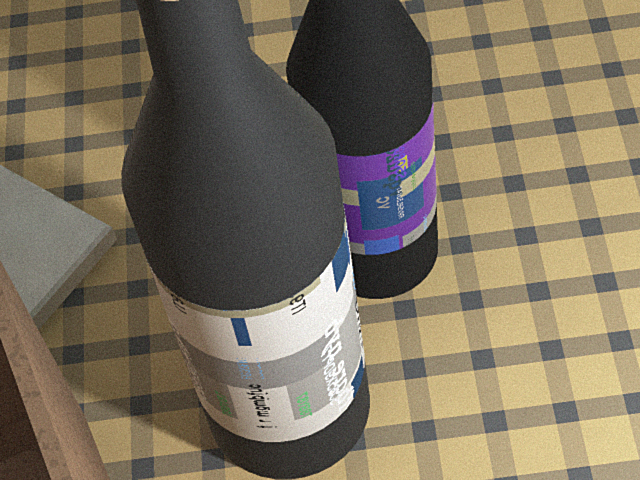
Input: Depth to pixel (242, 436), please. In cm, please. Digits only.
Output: 57
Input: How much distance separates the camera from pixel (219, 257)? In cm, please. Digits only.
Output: 45
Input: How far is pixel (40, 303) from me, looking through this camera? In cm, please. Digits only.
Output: 65
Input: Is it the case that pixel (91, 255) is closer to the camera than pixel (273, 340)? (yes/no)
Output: no
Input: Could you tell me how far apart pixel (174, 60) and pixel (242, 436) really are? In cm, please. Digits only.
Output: 22
